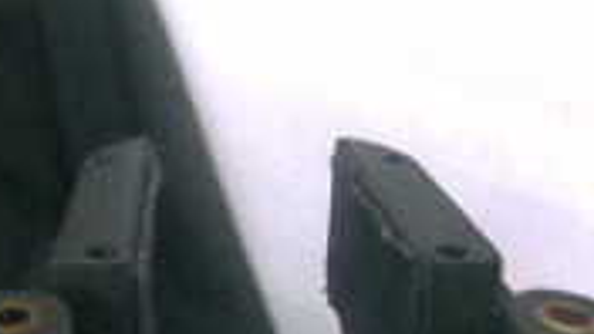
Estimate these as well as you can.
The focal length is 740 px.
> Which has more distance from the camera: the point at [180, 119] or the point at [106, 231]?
It's the point at [180, 119].
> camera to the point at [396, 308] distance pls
About 8.2 cm from the camera.
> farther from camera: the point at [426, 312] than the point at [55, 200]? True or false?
false
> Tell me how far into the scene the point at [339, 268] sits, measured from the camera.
10.2 cm or so.
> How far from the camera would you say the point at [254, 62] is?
Somewhere near 17.3 cm.
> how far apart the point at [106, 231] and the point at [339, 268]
Somewhere around 3.5 cm.
